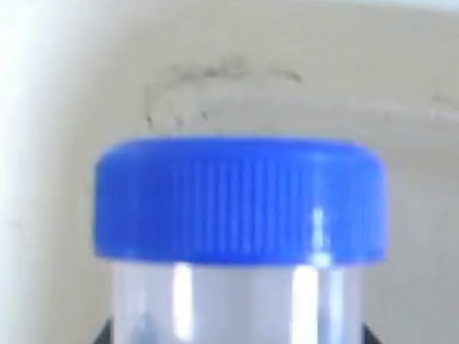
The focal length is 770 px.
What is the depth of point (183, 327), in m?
0.074
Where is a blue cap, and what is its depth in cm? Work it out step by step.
Pixel: (178, 200)
Edges: (240, 139), (240, 264)
Span in the image = 264 - 139 = 125 px
Real span ≈ 1.2 cm
Distance from the camera = focal length · real span / span in the image = 770 · 1.2 / 125 = 7.4 cm
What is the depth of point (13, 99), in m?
0.175
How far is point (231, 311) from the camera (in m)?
0.073
